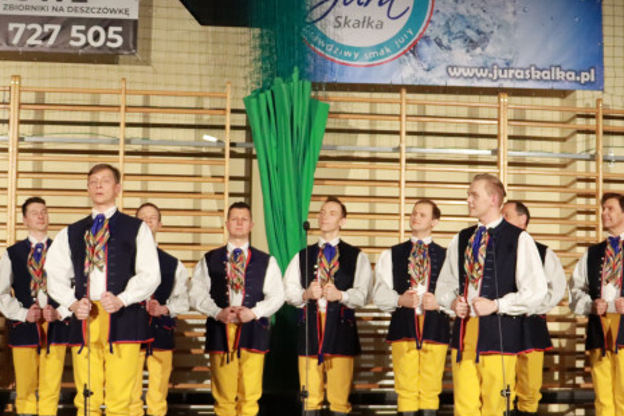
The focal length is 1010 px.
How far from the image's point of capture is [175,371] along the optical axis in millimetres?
7870

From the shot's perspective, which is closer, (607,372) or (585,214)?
(607,372)

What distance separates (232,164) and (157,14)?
1346 mm

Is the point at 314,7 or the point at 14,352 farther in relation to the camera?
the point at 314,7

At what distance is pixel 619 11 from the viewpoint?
27.0 feet

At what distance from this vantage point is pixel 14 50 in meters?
7.95

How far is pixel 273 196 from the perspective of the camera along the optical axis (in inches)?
266

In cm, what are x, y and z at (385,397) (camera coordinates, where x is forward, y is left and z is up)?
(692, -51, -132)

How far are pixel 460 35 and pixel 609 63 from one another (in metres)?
1.27

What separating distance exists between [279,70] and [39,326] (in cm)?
232

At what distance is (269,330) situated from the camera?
6179 millimetres

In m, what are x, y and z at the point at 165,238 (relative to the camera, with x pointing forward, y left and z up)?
(8.14, 1.16, -0.25)

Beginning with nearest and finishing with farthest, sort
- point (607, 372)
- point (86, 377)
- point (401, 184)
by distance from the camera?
point (86, 377) → point (607, 372) → point (401, 184)

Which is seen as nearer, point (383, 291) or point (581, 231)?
point (383, 291)

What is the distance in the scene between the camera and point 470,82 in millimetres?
8024

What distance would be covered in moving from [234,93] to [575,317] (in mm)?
3269

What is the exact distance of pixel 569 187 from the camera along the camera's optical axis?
8166 millimetres

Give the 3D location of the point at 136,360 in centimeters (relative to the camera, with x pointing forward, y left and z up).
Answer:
(481, 83, -72)

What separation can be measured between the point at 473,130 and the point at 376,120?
0.80 meters

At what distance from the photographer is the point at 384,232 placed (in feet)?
26.5

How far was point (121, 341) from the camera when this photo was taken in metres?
4.76

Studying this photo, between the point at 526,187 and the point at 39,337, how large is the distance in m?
4.01

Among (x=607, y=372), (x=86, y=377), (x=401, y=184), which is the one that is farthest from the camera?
(x=401, y=184)
